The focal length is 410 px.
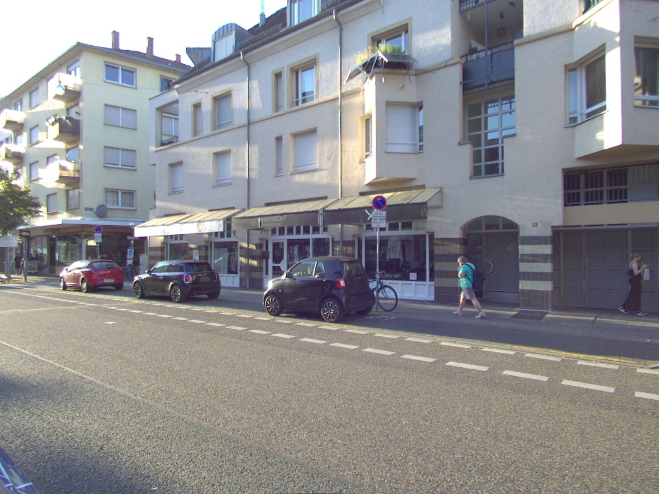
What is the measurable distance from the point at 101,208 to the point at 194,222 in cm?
1272

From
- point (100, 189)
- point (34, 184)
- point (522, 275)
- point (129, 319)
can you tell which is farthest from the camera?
point (34, 184)

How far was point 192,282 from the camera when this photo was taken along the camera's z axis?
1397cm

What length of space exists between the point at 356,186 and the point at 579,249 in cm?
726

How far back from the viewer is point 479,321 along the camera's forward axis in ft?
32.8

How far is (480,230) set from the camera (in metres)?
13.9

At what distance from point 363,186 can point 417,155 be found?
7.37 feet

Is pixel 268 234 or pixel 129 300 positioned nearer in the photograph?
pixel 129 300

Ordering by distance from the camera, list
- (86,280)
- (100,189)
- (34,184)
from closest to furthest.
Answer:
(86,280), (100,189), (34,184)

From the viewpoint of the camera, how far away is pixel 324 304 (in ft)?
32.6

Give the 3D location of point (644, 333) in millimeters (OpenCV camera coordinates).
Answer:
(6349, 1692, 8506)

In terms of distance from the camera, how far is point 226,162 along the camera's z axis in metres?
19.8

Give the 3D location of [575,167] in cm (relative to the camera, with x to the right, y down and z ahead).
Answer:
(652, -205, 1111)

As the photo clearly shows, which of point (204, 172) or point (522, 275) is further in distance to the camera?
point (204, 172)

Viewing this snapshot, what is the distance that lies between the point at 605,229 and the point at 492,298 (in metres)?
3.69

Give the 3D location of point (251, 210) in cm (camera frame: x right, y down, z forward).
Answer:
(-352, -161, 1831)

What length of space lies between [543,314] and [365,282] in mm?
4804

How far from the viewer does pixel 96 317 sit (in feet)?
33.7

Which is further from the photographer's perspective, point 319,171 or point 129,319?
point 319,171

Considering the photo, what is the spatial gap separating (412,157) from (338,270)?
5646mm

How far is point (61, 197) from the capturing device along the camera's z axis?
102ft

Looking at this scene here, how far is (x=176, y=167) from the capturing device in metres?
22.4

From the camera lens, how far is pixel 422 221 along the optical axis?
13.2 metres
